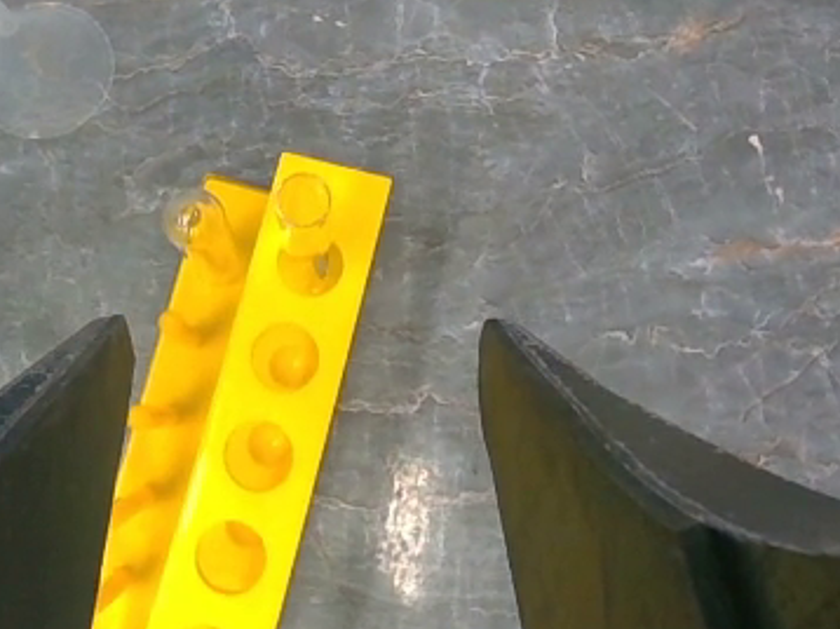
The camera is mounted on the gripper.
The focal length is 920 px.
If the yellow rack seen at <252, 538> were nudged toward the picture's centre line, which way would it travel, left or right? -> right
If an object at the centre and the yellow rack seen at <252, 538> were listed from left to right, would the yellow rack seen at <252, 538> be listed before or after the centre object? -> before
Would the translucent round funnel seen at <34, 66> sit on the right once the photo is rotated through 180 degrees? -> yes
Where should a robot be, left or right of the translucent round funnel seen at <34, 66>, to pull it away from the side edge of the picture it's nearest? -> right
